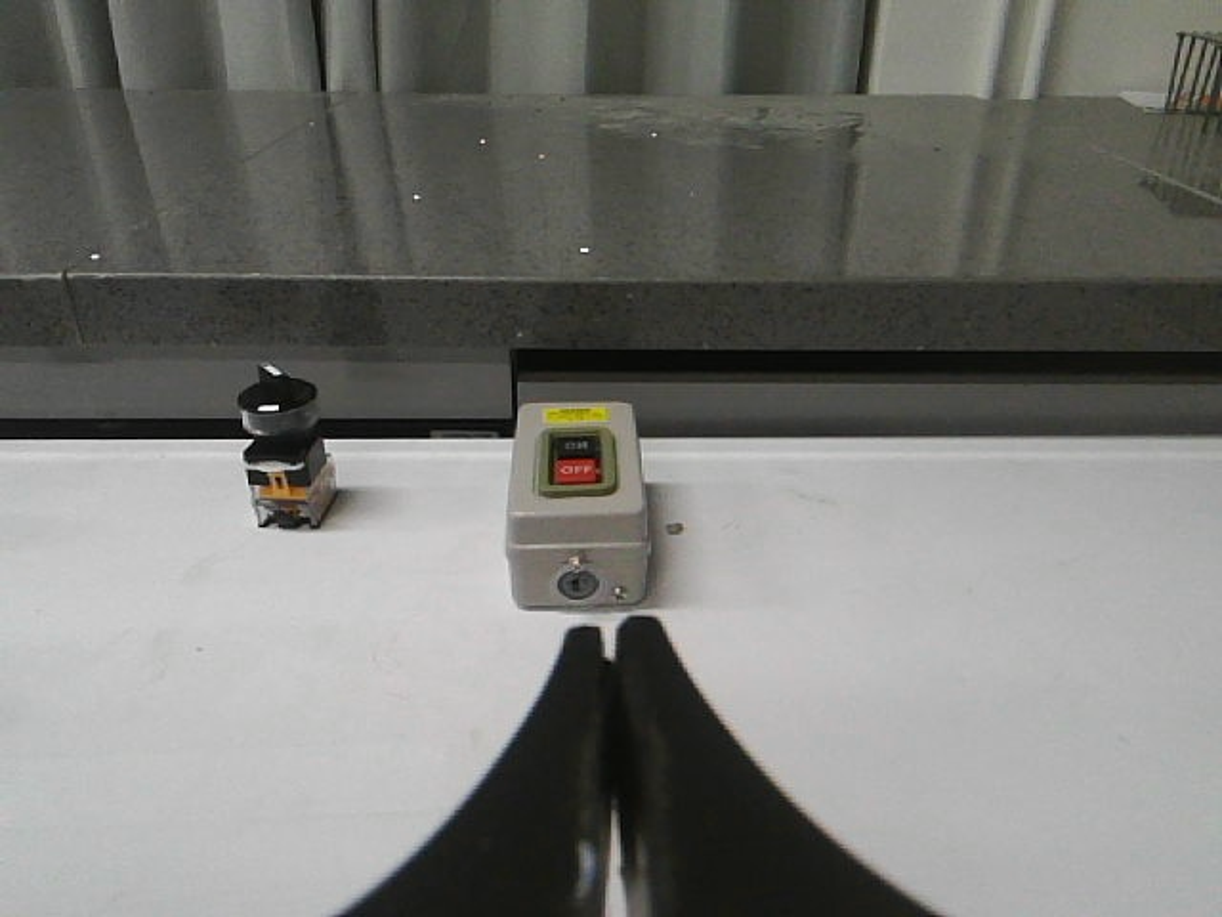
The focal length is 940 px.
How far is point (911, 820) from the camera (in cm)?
30.6
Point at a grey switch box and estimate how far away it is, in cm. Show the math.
Position in the image: (579, 511)
Opposite edges: (508, 506), (646, 506)
Size in the image = 646 − 508 = 138 px
Real size ≈ 5.6 cm
Distance = focal length × real size / size in the image = 940 × 5.6 / 138 = 38.1 cm
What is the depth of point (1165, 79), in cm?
102.7
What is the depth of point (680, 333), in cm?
49.3
